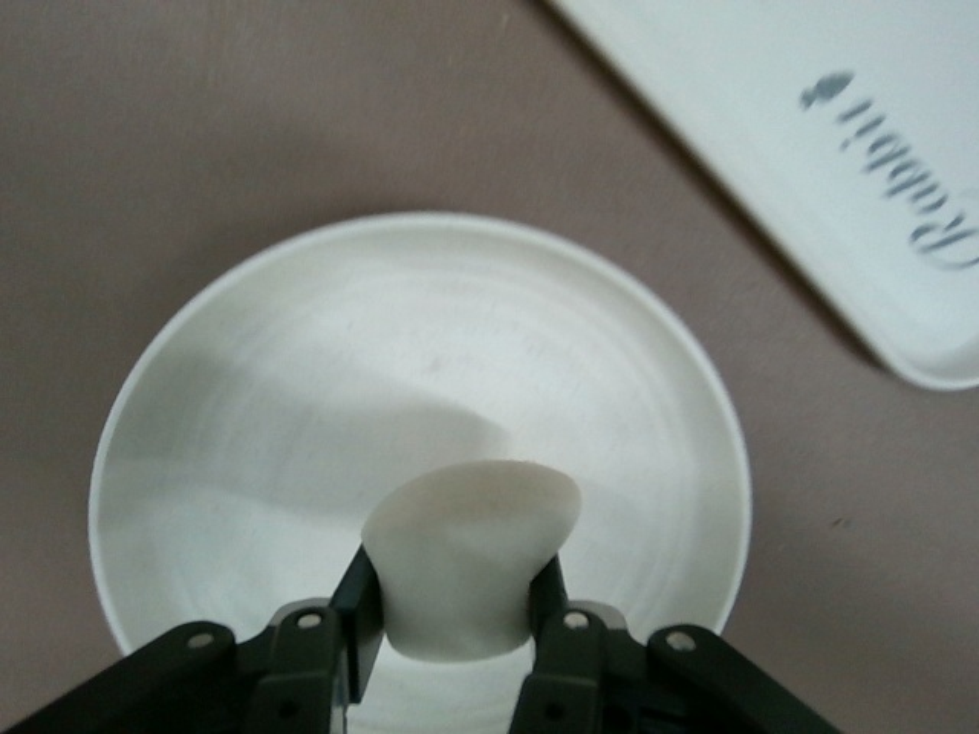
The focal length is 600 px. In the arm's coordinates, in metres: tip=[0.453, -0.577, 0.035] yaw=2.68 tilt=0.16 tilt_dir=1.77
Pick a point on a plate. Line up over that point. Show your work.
Plate: at (378, 350)
Going straight down, the gripper lands at: (457, 597)
Error right in the picture: about -0.020 m
Error up in the picture: about 0.065 m
Picture right, in the arm's axes = (cos(yaw), sin(yaw)) = (cos(2.68), sin(2.68)) = (-0.895, 0.445)
Picture up, in the arm's axes = (-sin(yaw), cos(yaw)) = (-0.445, -0.895)
Move = error right * picture right + error up * picture up = -0.020 * (-0.895, 0.445) + 0.065 * (-0.445, -0.895) = (-0.011, -0.067) m
New position = tip + move = (0.453, -0.577) + (-0.011, -0.067) = (0.442, -0.644) m
Length of the move = sqrt((-0.011)^2 + (-0.067)^2) = 0.068 m
Lined up before moving (within 0.02 m)? 0.068 >= 0.02, so no
